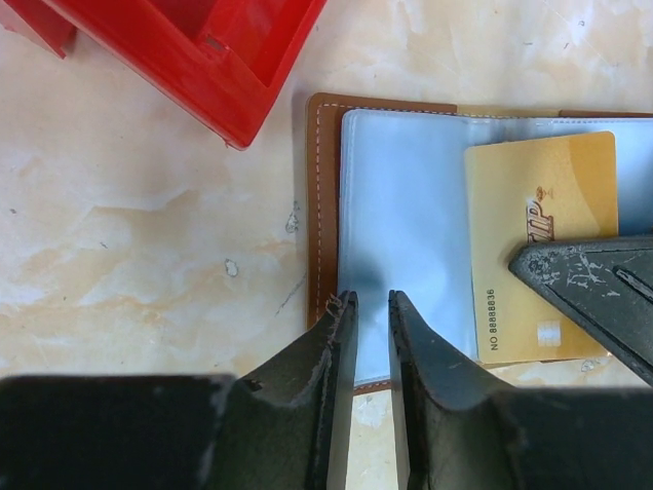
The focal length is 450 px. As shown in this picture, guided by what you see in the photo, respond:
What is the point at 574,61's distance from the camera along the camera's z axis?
0.564ft

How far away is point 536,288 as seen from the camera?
0.157 meters

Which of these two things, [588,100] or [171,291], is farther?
[588,100]

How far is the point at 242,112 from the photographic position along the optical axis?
0.105m

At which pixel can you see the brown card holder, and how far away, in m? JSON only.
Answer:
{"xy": [321, 202], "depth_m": 0.149}

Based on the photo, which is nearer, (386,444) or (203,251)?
(203,251)

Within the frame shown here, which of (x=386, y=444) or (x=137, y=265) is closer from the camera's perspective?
(x=137, y=265)

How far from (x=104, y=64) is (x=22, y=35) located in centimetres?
1.9

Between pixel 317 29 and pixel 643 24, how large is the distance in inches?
5.85

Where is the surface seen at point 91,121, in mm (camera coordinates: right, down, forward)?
(-65, -34, 130)

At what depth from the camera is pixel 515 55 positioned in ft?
0.539

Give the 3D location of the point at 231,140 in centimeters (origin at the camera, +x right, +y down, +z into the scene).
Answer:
(-2.2, -2.5, 10.8)

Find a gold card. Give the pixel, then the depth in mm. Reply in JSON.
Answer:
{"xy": [542, 235], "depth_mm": 157}

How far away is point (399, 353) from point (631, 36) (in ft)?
0.602

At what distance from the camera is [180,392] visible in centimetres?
3.4

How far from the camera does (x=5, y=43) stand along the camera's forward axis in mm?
123

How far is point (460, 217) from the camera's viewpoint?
159mm

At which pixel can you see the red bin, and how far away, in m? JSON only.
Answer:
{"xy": [225, 60], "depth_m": 0.093}

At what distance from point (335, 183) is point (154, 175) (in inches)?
2.17

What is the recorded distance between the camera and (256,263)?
0.147m
